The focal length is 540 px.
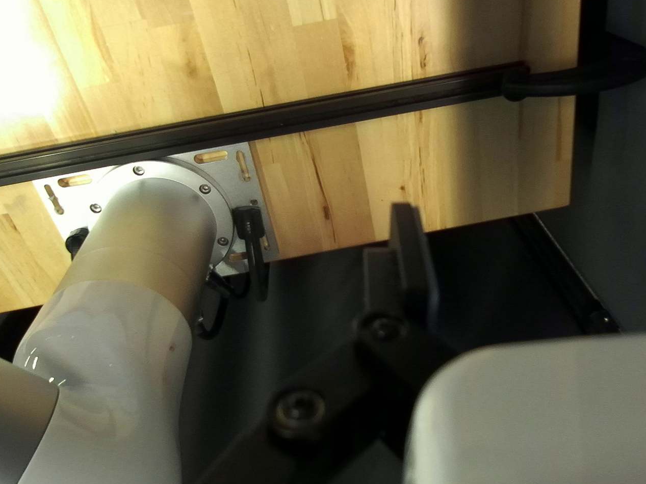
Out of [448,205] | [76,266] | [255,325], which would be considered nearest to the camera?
[76,266]

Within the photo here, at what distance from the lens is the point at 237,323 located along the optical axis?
0.733 meters

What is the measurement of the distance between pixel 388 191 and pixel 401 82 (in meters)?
0.099

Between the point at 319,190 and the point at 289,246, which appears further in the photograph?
the point at 289,246

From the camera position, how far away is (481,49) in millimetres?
428

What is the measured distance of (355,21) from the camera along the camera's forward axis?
41.3 cm

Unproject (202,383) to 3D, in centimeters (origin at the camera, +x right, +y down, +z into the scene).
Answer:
(-14.9, 17.5, 68.2)

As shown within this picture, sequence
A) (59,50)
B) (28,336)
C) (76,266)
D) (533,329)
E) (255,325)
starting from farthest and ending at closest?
(255,325) → (533,329) → (59,50) → (76,266) → (28,336)

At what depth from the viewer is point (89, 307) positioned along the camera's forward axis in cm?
32.9

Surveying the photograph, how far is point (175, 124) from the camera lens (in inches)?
17.87

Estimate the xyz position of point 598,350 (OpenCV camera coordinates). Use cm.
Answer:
(3.9, 1.5, 7.5)

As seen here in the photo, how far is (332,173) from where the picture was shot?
48.0 cm

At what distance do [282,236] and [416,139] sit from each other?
154 mm

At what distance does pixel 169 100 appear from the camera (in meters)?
0.443

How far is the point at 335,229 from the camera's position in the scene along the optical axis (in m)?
0.511

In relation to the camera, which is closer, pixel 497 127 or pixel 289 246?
pixel 497 127

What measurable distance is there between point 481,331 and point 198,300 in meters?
0.421

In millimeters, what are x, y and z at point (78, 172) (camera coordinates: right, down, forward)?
(-206, -59, 466)

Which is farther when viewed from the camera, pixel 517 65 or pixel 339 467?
pixel 517 65

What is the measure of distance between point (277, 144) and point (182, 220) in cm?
10.5

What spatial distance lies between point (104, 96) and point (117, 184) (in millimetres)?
75

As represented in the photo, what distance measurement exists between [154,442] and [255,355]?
41.9 centimetres

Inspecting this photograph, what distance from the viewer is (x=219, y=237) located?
495 millimetres
